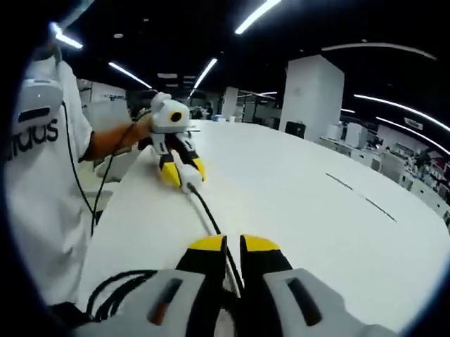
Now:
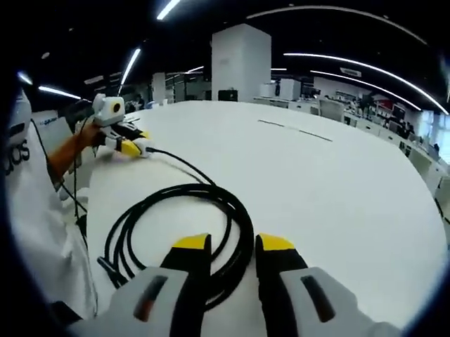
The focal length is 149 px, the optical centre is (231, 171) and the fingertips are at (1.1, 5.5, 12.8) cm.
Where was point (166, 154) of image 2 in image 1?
[202, 202]
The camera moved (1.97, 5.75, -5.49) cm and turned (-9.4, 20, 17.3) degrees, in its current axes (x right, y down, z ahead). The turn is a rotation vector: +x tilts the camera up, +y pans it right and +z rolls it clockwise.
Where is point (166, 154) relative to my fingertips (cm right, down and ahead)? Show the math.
Match in image 1: (202, 202)
Lens distortion: too large to triangulate
Depth ≈ 27.0 cm
Right of the camera ≈ -12.6 cm
Down from the camera ≈ -3.5 cm
From the fingertips = (right, down, depth) − fingertips = (-12.6, -3.5, 27.0) − (1.1, 5.5, 12.8) = (-13.7, -9.0, 14.2) cm
If I closed now, would that point be between the fingertips? no
